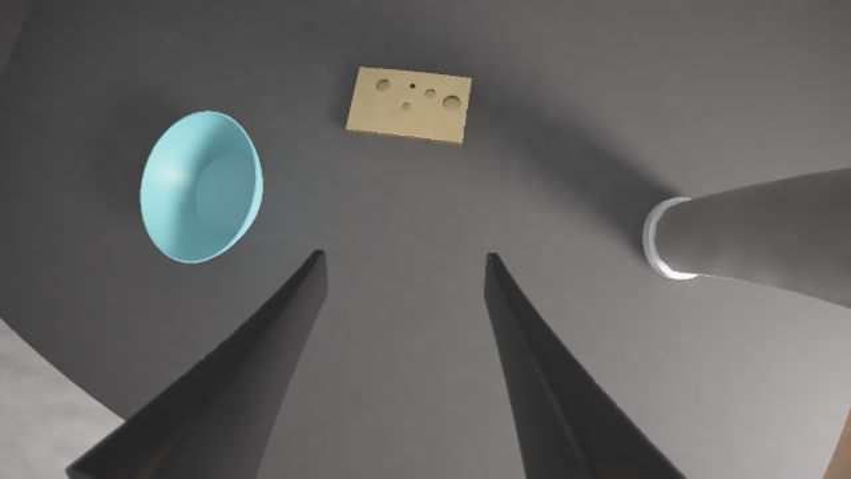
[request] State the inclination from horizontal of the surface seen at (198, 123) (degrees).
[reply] 71°.
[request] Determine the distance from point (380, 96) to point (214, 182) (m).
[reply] 0.23 m.
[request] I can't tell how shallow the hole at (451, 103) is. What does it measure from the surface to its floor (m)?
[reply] 0.01 m.
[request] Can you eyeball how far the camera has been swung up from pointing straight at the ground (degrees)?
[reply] 7°.
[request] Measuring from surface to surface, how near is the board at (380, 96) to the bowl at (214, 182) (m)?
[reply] 0.10 m.
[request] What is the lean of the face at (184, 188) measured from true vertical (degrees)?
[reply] 29°.
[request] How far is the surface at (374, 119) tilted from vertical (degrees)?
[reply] 90°.
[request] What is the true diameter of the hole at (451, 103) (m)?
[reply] 0.02 m.
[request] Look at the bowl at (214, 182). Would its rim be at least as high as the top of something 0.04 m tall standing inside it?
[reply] Yep.
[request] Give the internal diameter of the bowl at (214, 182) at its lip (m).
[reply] 0.16 m.
